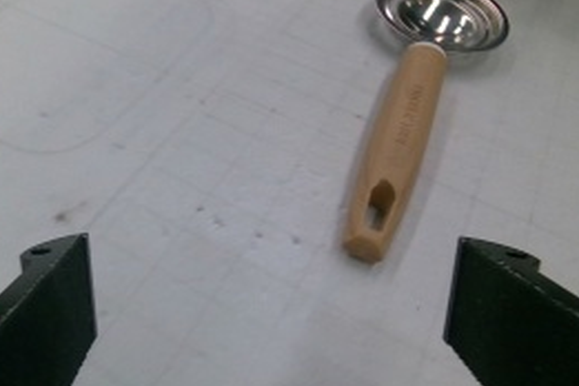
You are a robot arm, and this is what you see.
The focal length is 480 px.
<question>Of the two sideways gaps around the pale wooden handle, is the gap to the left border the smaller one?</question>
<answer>no</answer>
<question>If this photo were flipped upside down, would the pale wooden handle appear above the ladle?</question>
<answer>yes</answer>
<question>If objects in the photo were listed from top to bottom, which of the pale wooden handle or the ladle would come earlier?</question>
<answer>the ladle</answer>
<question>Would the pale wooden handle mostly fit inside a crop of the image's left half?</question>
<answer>no</answer>
